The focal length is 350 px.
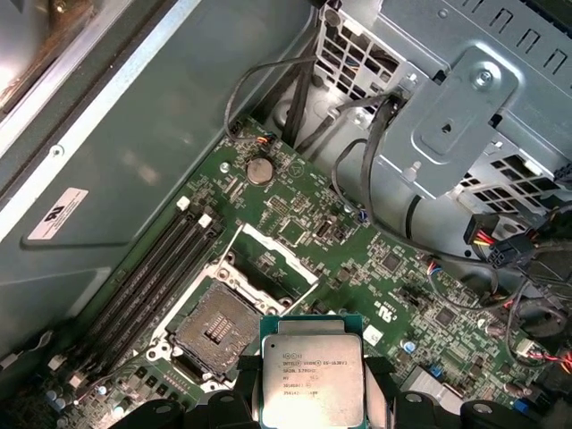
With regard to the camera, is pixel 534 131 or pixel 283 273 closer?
pixel 534 131

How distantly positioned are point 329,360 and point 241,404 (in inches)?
2.02

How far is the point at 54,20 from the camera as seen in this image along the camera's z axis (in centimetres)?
29.5

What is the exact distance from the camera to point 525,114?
0.195 meters

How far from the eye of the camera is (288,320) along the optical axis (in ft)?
0.513

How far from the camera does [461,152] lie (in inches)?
7.59

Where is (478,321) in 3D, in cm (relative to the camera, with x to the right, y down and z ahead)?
(14.8, 7.8, 26.9)

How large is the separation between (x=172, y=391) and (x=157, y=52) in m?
0.240

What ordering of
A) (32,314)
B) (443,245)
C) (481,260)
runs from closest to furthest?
(32,314), (481,260), (443,245)

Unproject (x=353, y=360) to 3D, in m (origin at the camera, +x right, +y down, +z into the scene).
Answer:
(0.028, 0.059, 0.146)

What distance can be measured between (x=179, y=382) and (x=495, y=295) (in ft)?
0.819

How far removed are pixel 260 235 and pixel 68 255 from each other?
0.417ft

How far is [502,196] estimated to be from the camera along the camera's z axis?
25.0cm

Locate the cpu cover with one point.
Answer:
(282, 251)

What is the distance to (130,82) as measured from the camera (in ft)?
0.415

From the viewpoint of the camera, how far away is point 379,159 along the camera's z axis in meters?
0.197

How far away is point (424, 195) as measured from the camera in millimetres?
197
